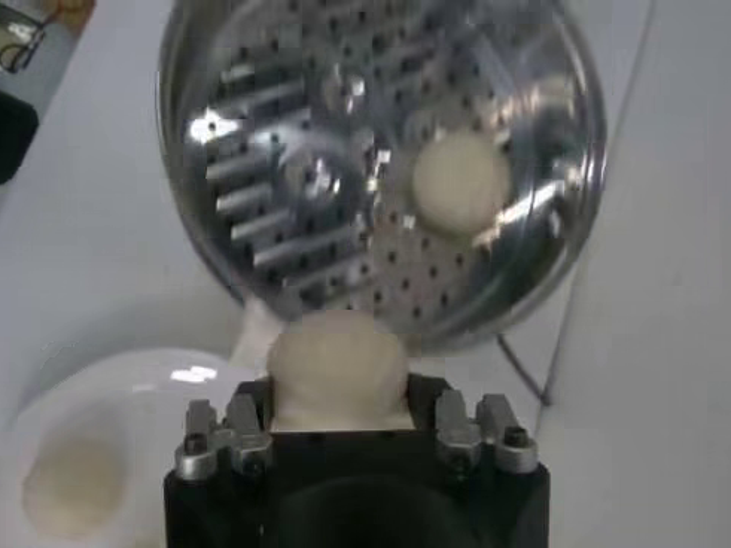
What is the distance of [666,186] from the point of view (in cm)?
55.8

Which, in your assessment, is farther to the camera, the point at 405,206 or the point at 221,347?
the point at 221,347

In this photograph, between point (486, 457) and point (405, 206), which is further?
point (405, 206)

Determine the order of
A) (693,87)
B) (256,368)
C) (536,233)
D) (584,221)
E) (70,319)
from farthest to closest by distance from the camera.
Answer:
1. (693,87)
2. (70,319)
3. (536,233)
4. (584,221)
5. (256,368)

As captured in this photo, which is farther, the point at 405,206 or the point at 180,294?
the point at 180,294

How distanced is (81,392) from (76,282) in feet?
0.342

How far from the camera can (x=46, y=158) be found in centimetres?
44.9

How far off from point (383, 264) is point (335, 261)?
0.122 ft

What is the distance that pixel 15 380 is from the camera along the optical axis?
1.394 ft

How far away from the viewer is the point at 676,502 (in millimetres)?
414

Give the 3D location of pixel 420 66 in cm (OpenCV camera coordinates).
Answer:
(4.3, -16.4, 39.5)

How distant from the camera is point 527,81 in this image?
394mm

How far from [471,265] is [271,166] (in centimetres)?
17.2

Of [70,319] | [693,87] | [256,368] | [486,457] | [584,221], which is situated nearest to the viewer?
[486,457]

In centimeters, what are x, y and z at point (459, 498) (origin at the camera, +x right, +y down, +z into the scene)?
(2.5, 6.1, 13.4)

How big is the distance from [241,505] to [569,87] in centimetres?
35.4

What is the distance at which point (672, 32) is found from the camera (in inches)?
24.92

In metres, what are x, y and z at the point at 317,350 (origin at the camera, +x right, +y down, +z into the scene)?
(-0.022, 0.035, 0.225)

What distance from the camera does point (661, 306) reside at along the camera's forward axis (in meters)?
0.507

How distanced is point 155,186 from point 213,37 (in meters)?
0.186

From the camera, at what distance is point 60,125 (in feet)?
1.492

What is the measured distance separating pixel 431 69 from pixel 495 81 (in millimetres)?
54

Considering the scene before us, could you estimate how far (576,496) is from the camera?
1.682ft
